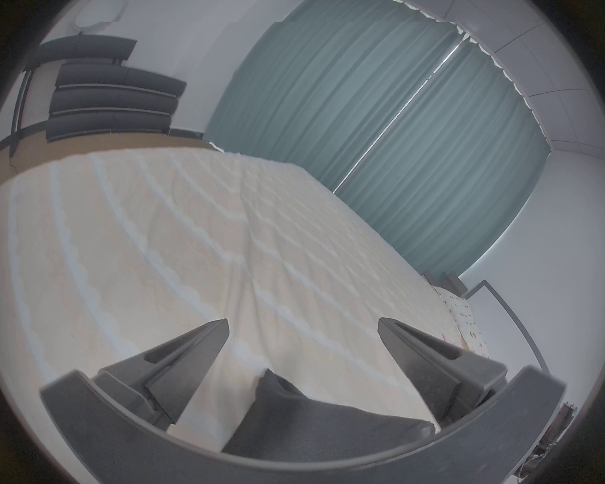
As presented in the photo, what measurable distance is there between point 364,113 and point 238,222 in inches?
60.56

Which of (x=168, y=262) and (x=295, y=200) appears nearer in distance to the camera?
(x=168, y=262)

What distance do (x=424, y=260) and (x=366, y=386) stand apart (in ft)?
5.87

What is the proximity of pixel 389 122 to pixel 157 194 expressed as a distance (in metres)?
1.64

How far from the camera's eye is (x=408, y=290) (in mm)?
632

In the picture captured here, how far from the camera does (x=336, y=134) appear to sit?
128.2 cm

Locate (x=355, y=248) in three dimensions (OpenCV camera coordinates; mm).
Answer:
(186, 24, 548)

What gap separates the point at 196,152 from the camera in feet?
1.14

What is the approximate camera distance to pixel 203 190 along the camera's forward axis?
0.26 m

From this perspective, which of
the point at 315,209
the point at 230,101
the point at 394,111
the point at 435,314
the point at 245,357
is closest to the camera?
the point at 245,357

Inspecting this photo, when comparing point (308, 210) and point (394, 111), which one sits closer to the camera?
point (308, 210)

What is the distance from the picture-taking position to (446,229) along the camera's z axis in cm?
129.2

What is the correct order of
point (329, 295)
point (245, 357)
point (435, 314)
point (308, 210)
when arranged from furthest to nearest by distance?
point (435, 314) > point (308, 210) > point (329, 295) > point (245, 357)

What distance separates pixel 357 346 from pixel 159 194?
384 mm

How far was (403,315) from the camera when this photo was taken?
41.4 cm

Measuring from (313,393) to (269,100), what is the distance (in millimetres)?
1968

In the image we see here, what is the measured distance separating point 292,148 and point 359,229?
43.36 inches

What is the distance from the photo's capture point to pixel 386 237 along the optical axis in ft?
4.94

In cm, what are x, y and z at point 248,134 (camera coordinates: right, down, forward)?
(-54.6, -111.7, 148.1)

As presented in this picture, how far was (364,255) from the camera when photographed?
0.55 m

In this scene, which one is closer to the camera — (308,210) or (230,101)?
(308,210)

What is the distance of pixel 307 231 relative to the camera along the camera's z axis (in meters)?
0.41

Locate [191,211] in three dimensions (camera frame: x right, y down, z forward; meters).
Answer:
(-0.163, -0.045, 0.214)
